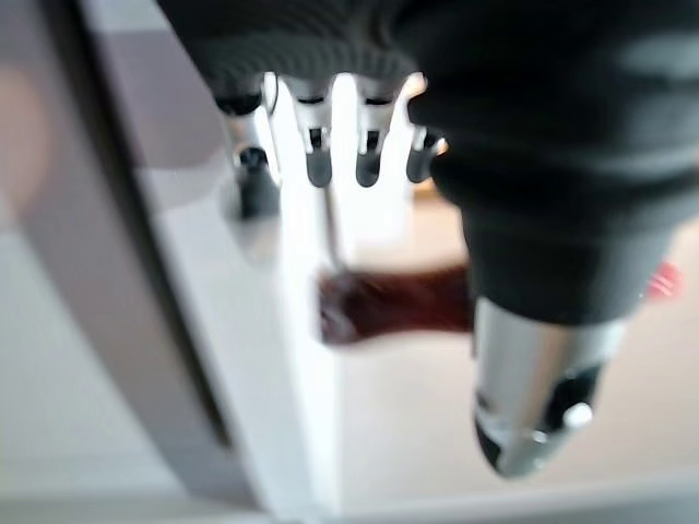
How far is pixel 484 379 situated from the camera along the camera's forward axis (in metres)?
0.092

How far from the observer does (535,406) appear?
0.085 meters

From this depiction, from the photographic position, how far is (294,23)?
0.062 m

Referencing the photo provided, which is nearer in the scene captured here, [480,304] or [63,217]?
[480,304]

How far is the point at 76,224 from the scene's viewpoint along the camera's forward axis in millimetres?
240

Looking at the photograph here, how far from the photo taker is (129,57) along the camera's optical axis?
0.526ft

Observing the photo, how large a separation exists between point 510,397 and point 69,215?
289mm

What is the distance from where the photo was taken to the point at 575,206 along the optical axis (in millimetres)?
53

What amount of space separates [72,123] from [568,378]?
266mm

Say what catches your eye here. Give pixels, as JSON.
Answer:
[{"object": "dark bottle", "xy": [393, 307]}]

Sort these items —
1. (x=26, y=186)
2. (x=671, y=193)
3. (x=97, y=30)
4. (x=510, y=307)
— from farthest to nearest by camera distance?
(x=26, y=186), (x=97, y=30), (x=510, y=307), (x=671, y=193)

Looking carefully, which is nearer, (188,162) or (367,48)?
(367,48)

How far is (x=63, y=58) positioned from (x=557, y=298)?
0.814 ft

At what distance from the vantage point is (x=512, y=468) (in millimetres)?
105

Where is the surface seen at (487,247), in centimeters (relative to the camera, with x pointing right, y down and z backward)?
(2.5, -0.7, -6.7)

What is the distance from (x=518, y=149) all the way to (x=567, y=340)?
0.133ft

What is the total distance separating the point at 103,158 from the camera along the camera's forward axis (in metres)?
0.209

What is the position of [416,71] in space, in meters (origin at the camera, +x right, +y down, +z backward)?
(0.011, -0.037, -0.061)
